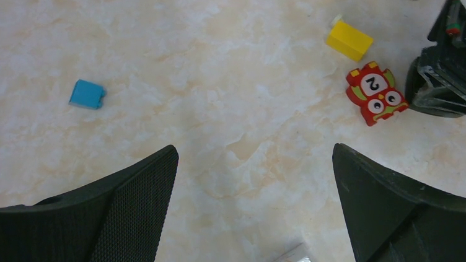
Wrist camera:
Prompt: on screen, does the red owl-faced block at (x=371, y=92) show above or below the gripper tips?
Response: Above

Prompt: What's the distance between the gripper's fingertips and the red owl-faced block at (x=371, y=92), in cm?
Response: Around 22.2 centimeters

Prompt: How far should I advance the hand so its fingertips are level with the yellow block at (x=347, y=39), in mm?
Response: Around 203 millimeters

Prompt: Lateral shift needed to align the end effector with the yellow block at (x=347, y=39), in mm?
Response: Right by 115 millimeters

